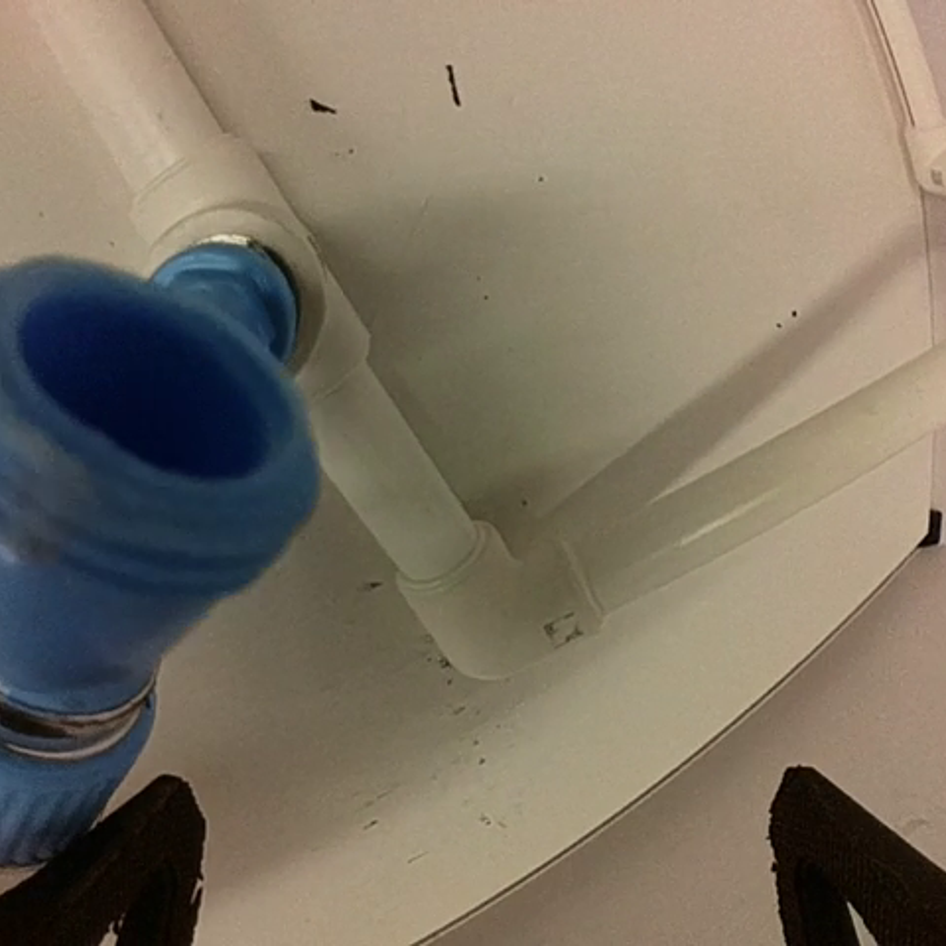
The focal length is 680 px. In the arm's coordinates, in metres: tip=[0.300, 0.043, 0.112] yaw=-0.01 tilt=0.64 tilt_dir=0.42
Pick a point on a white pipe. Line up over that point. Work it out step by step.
White pipe: pixel (840, 444)
Going straight down, the gripper lands at: (266, 583)
Gap right in the picture ~ 0.158 m
Gap up in the picture ~ 0.038 m
Picture right, in the arm's axes = (cos(yaw), sin(yaw)) = (cos(-0.01), sin(-0.01)) = (1.000, -0.010)
Picture up, in the arm's axes = (-sin(yaw), cos(yaw)) = (0.010, 1.000)
Move = gap right * picture right + gap up * picture up = 0.158 * (1.000, -0.010) + 0.038 * (0.010, 1.000) = (0.158, 0.036) m
New position = tip + move = (0.300, 0.043) + (0.158, 0.036) = (0.458, 0.079) m
Distance to move = sqrt(0.158**2 + 0.036**2) = 0.162 m
Lined up before moving (within 0.02 m)? 0.162 >= 0.02, so no
